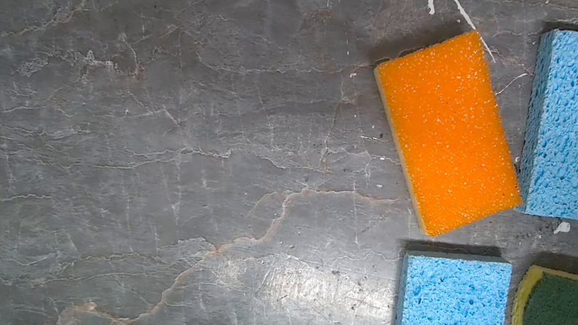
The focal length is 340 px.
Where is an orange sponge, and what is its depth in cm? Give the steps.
Pixel: (447, 132)
Edge pixels: (425, 49), (477, 219)
Apparent size = √((477 − 425)² + (219 − 49)²) = 178 px
Actual size ≈ 11.1 cm
Depth = focal length × actual size / apparent size = 340 × 11.1 / 178 = 21.2 cm
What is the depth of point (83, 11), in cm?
22.7
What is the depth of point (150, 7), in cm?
22.8
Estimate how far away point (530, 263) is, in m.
0.255
